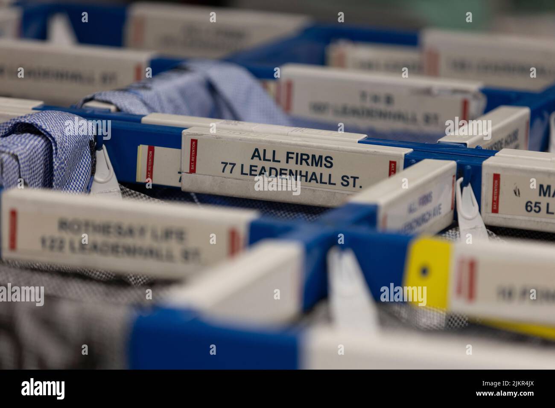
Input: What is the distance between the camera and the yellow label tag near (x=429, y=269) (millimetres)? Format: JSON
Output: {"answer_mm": 769}
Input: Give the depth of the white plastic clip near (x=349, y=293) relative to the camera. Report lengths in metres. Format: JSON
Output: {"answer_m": 0.768}
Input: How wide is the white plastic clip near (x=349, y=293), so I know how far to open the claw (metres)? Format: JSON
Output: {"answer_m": 0.022}
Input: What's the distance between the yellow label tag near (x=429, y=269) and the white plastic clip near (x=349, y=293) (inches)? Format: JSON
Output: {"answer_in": 1.9}
